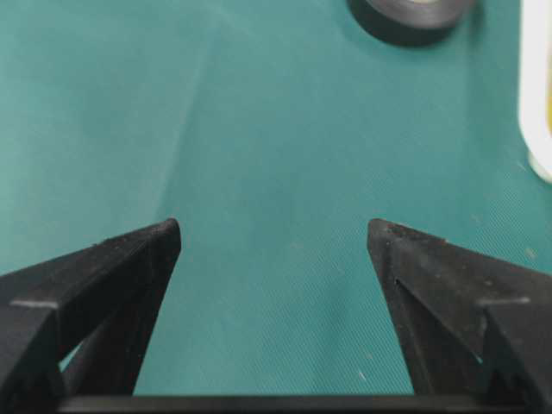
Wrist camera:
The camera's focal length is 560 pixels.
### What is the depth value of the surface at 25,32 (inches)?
The depth of the surface at 25,32 is 11.3 in.

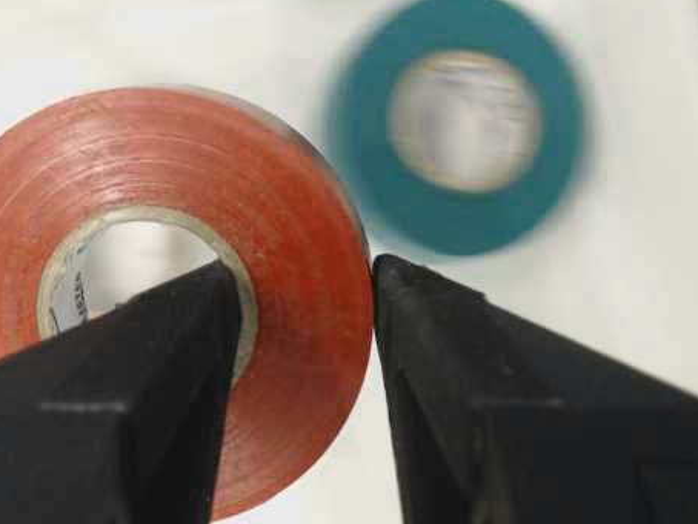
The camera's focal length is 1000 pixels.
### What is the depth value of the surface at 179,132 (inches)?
The depth of the surface at 179,132 is 6.0 in.

